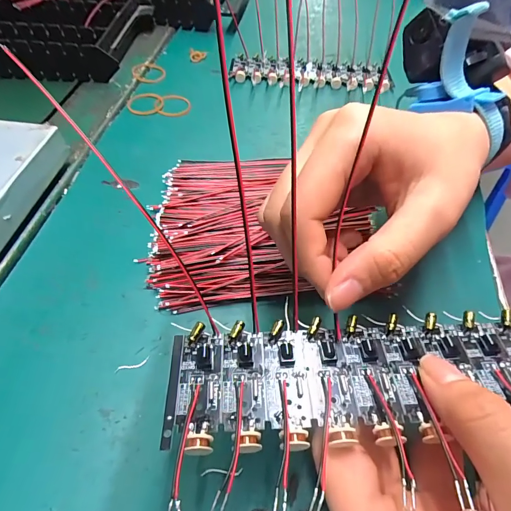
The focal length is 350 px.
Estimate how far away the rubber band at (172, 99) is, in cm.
31.6
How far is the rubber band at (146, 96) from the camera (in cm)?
31.6
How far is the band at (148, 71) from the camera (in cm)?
34.8
